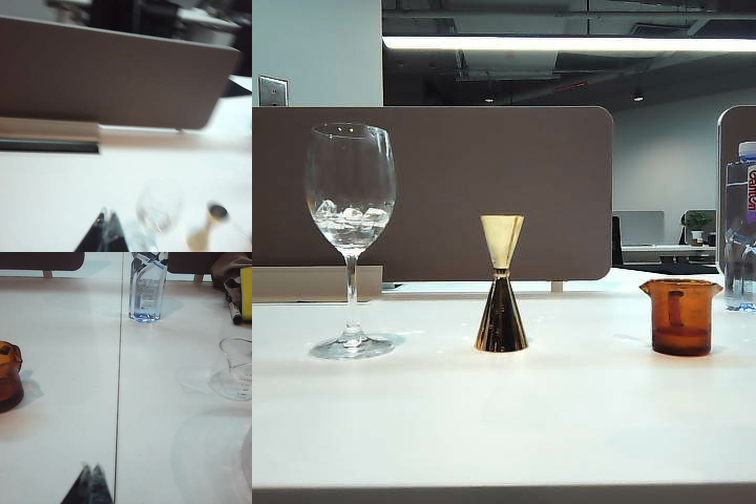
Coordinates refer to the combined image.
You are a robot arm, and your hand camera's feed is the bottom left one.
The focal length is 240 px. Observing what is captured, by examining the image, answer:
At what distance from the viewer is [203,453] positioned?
0.234m

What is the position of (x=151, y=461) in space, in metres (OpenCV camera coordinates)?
(0.023, 0.078, 0.225)

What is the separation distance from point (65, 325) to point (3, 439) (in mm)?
250

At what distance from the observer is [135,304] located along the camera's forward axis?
1.452ft

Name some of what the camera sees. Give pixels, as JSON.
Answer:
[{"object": "water bottle", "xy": [148, 286]}]

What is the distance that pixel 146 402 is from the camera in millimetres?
285

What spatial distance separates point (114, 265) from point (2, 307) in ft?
1.342

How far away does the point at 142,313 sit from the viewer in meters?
0.446

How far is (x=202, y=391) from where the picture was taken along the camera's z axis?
1.002 feet

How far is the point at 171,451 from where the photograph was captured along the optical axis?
9.20 inches

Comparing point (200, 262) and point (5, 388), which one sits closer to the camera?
point (5, 388)

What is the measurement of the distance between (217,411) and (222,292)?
41.8 cm

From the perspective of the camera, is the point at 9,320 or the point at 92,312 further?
the point at 92,312

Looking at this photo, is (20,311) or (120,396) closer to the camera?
(120,396)

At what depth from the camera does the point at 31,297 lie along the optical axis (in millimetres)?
524

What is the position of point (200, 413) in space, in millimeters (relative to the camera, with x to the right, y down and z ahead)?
(84, 40, 276)

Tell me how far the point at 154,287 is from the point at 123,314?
0.280 ft

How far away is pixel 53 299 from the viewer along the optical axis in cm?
52.6
